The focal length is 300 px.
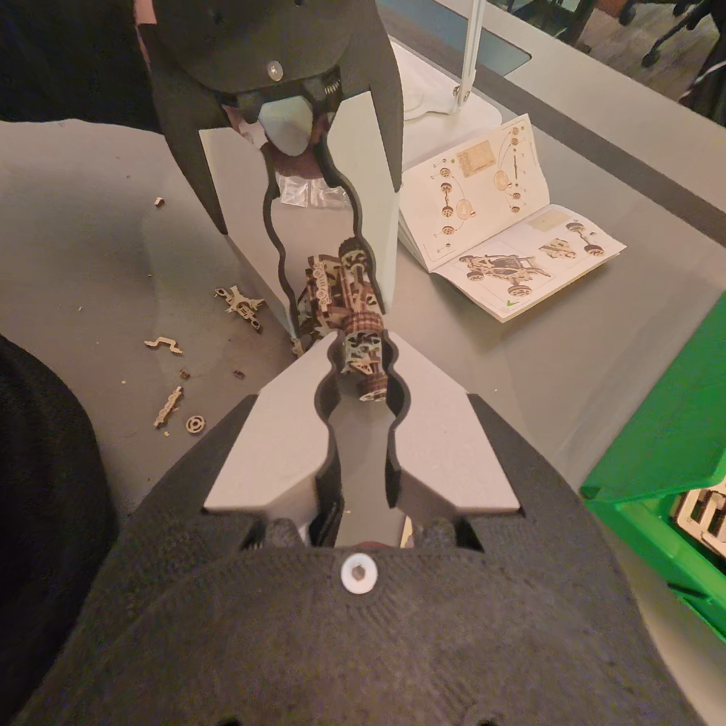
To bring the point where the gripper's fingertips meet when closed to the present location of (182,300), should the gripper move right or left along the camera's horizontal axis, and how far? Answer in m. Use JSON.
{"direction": "left", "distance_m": 0.160}

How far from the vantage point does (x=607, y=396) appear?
9.87 inches

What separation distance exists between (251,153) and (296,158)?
4.4 cm

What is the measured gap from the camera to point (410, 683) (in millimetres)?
39

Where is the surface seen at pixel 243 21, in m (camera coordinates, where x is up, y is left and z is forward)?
(0.126, 0.044, 0.113)

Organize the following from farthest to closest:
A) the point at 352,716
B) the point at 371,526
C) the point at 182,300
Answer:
the point at 182,300 > the point at 371,526 > the point at 352,716

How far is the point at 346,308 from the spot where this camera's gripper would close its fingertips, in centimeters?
1.7

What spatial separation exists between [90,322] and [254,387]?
15.3 centimetres

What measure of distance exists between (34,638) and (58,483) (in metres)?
0.061

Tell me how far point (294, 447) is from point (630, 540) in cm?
22.4

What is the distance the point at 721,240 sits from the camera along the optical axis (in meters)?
0.315

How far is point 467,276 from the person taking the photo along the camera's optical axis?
0.266 metres

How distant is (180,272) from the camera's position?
278mm

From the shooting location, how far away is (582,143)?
1.187ft

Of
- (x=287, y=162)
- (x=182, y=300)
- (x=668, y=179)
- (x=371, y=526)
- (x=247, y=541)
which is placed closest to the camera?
(x=247, y=541)

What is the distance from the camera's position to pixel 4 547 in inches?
4.85

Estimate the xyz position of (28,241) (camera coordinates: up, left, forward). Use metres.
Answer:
(0.112, 0.311, 0.282)

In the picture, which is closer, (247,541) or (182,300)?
(247,541)

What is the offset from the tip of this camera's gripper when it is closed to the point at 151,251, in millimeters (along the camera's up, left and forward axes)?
(89, 198, 132)

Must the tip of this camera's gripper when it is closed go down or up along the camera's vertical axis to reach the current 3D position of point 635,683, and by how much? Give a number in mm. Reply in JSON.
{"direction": "down", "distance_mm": 57}

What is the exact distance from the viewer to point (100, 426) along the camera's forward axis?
0.744 feet

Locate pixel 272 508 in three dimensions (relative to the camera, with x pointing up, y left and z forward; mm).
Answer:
(-30, 19, 63)

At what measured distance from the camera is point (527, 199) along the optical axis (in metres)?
0.311

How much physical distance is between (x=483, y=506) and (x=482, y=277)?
0.240 m

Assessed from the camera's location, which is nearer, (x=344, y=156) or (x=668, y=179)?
(x=344, y=156)

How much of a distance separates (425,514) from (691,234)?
44.4cm

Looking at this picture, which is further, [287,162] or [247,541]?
[287,162]
